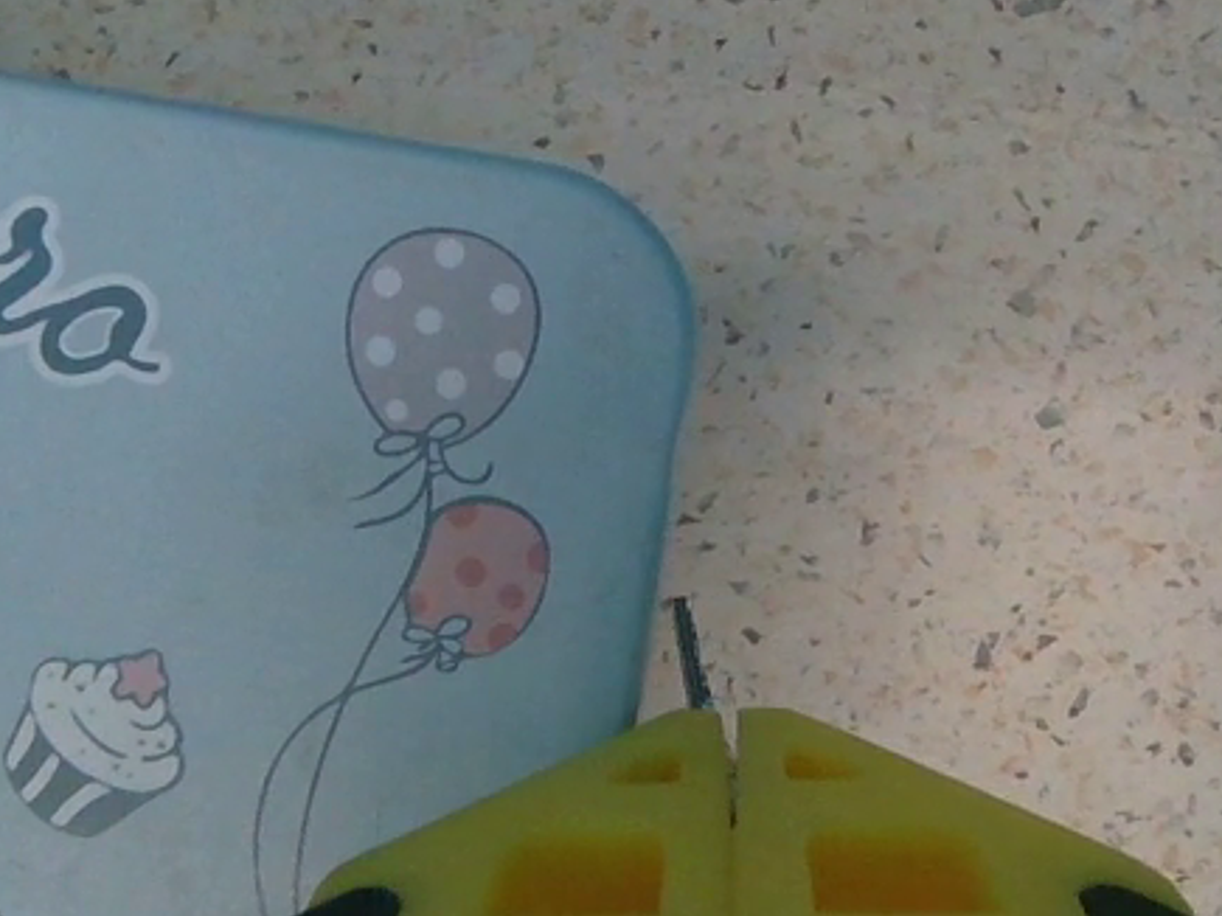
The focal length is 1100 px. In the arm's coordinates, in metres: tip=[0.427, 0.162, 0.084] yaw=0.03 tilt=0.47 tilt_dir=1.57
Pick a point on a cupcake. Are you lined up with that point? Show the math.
Cupcake: at (88, 743)
Spot straight below the gripper: (725, 597)
Offset right in the picture ≈ -0.055 m
Offset up in the picture ≈ 0.004 m
Picture right, in the arm's axes = (cos(yaw), sin(yaw)) = (cos(0.03), sin(0.03)) = (1.000, 0.030)
Picture up, in the arm's axes = (-sin(yaw), cos(yaw)) = (-0.030, 1.000)
Move = offset right × picture right + offset up × picture up = -0.055 × (1.000, 0.030) + 0.004 × (-0.030, 1.000) = (-0.055, 0.002) m
Target = tip + move = (0.427, 0.162) + (-0.055, 0.002) = (0.372, 0.164) m
Distance to move = √((-0.055)² + 0.002²) = 0.055 m
Lined up (within 0.02 m)? 0.055 ≥ 0.02, so no
